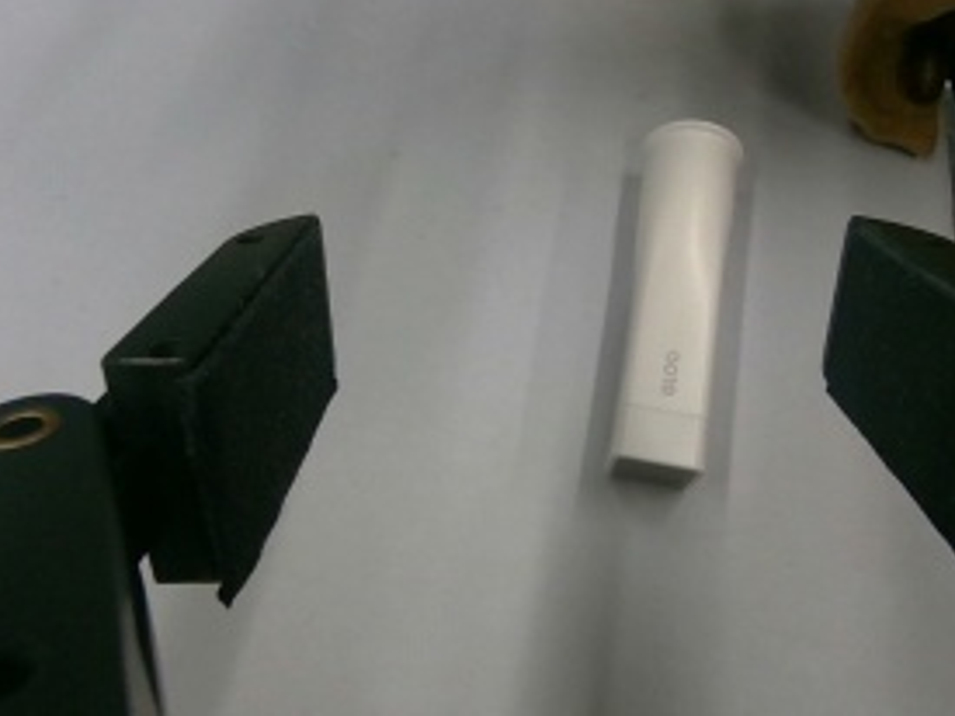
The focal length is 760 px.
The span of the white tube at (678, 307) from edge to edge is 0.8 inches.
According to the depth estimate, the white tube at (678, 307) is 7.0 inches from the camera.
